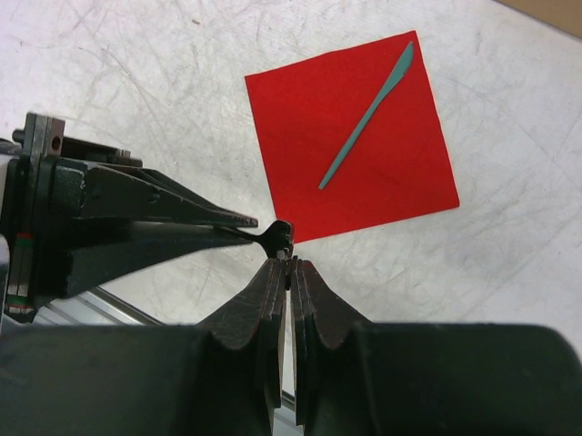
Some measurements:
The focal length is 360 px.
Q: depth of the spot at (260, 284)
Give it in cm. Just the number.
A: 10.8
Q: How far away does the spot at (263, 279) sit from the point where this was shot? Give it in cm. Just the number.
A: 11.3
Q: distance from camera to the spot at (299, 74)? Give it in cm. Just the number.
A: 40.9
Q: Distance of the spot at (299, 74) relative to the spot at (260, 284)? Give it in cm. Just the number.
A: 35.3
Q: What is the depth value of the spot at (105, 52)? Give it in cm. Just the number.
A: 44.0
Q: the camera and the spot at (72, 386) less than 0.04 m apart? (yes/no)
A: Yes
